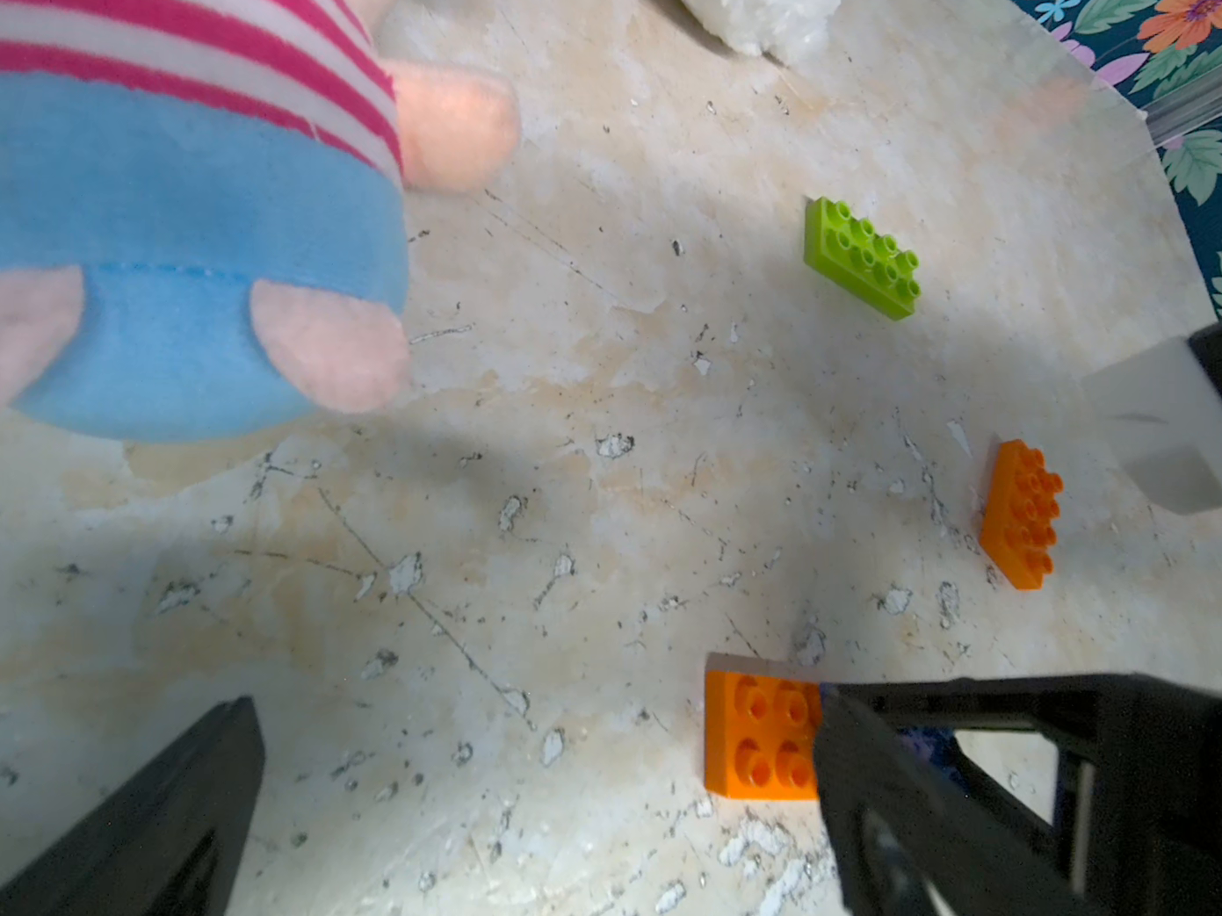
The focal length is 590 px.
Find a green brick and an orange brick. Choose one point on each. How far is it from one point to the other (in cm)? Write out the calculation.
Green brick: pixel (854, 256), depth ≈ 27.1 cm
Orange brick: pixel (1018, 535), depth ≈ 26.8 cm
Gap across the image ≈ 14.1 cm
Depth gap = 27.1 - 26.8 = 0.3 cm
Distance = sqrt(gap across the image^2 + depth gap^2) = sqrt(14.1^2 + 0.3^2) = 14.1 cm
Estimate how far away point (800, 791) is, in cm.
17.3
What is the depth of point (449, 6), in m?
0.213
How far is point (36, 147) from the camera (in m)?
0.084
